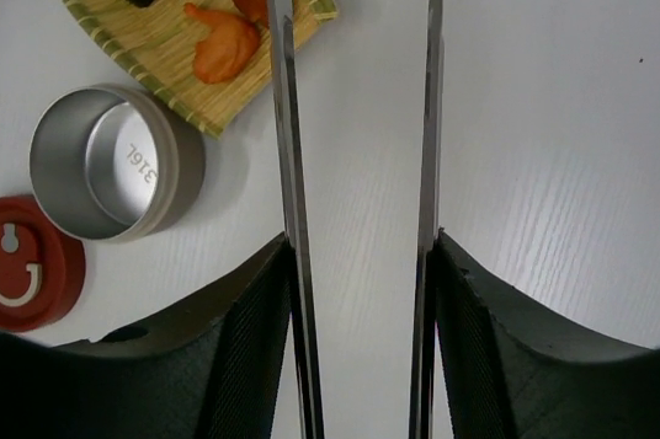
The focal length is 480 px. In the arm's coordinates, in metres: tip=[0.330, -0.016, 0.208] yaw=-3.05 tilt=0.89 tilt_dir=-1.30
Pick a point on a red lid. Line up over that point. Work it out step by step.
Red lid: at (32, 264)
Where the gripper would land: (420, 204)
Error right in the picture ≈ -0.320 m
Error up in the picture ≈ -0.058 m
Picture right, in the arm's axes = (cos(yaw), sin(yaw)) = (cos(-3.05), sin(-3.05)) = (-0.996, -0.091)
Picture up, in the arm's axes = (-sin(yaw), cos(yaw)) = (0.091, -0.996)
Move = error right * picture right + error up * picture up = -0.320 * (-0.996, -0.091) + (-0.058) * (0.091, -0.996) = (0.313, 0.087) m
New position = tip + move = (0.330, -0.016) + (0.313, 0.087) = (0.643, 0.071) m
Length of the move = sqrt(0.313^2 + 0.087^2) = 0.325 m
Lined up to begin with (within 0.02 m)? 0.325 >= 0.02, so no
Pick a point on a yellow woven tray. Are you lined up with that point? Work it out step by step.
Yellow woven tray: at (153, 39)
Where the gripper would land: (420, 204)
Error right in the picture ≈ -0.202 m
Error up in the picture ≈ 0.121 m
Picture right, in the arm's axes = (cos(yaw), sin(yaw)) = (cos(-3.05), sin(-3.05)) = (-0.996, -0.091)
Picture up, in the arm's axes = (-sin(yaw), cos(yaw)) = (0.091, -0.996)
Move = error right * picture right + error up * picture up = -0.202 * (-0.996, -0.091) + 0.121 * (0.091, -0.996) = (0.212, -0.102) m
New position = tip + move = (0.330, -0.016) + (0.212, -0.102) = (0.542, -0.118) m
Length of the move = sqrt(0.212^2 + (-0.102)^2) = 0.235 m
Lined up (within 0.02 m)? 0.235 >= 0.02, so no
